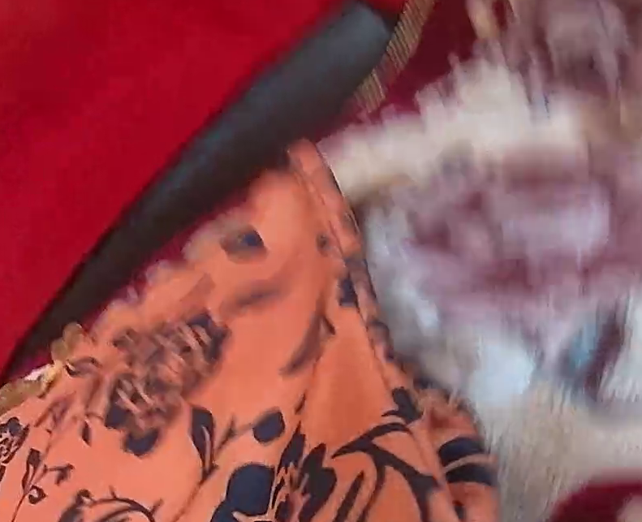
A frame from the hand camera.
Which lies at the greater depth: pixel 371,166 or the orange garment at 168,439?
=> It would be pixel 371,166.
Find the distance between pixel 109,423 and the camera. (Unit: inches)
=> The camera is 8.7 inches from pixel 109,423.
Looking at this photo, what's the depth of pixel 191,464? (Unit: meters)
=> I'd say 0.168 meters.
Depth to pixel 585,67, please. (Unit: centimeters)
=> Around 25.8 centimeters.
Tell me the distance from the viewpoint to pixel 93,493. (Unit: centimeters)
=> 18.7 centimeters or so.
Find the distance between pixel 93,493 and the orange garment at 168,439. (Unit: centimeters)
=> I get 4.8 centimeters.
